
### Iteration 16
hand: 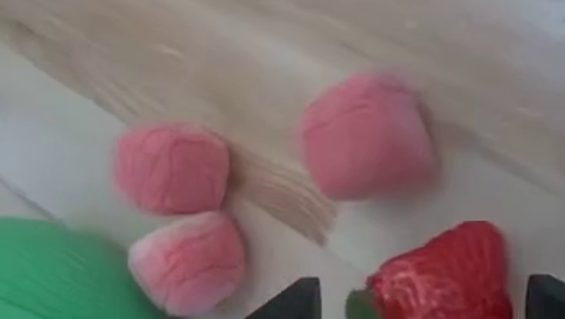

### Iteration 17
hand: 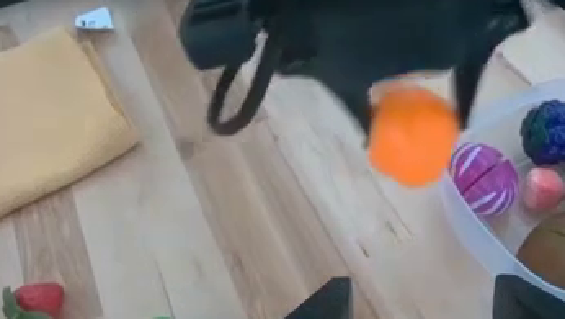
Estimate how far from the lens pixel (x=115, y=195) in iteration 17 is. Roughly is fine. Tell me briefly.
Roughly 18 inches.
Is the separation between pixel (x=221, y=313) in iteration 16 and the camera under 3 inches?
No

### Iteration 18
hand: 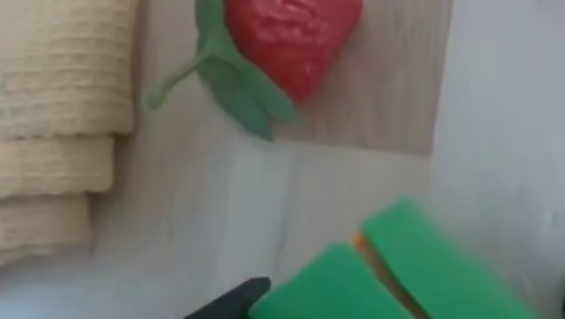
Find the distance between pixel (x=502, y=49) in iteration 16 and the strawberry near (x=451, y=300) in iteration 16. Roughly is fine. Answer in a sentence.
I get 2 inches.
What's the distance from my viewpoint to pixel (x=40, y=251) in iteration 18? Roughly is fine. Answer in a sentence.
The camera is 5 inches from pixel (x=40, y=251) in iteration 18.

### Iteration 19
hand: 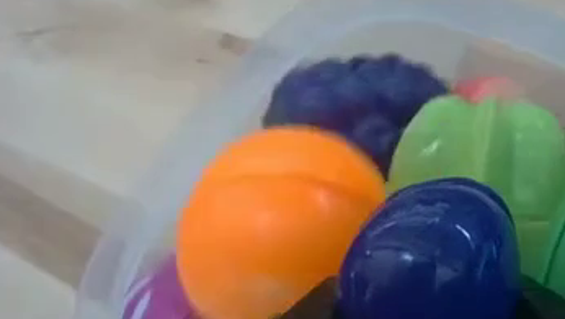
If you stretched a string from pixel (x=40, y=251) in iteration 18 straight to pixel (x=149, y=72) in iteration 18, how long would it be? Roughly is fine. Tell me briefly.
Around 2 inches, point to point.
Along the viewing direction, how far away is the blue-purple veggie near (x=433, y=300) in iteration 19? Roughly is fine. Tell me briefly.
Close to 3 inches.
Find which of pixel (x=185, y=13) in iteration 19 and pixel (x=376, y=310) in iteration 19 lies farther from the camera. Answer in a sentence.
Pixel (x=185, y=13) in iteration 19 is more distant.
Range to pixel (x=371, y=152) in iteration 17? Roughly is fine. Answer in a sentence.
The camera is 11 inches from pixel (x=371, y=152) in iteration 17.
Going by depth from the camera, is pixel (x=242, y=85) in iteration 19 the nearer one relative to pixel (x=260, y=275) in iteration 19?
No
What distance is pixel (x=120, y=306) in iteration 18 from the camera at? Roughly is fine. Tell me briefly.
About 5 inches from the camera.
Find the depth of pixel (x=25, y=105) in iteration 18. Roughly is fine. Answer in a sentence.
The camera is 5 inches from pixel (x=25, y=105) in iteration 18.
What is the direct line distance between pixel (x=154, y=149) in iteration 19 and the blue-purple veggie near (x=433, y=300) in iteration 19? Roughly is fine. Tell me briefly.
Estimated: 7 inches.
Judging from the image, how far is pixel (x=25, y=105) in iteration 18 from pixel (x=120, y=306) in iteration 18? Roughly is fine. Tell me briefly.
Roughly 2 inches.
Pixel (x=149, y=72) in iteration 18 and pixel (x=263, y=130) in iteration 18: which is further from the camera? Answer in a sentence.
Pixel (x=149, y=72) in iteration 18 is further.
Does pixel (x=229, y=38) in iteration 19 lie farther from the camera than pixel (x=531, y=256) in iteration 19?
Yes
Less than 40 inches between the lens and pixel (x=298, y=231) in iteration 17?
Yes
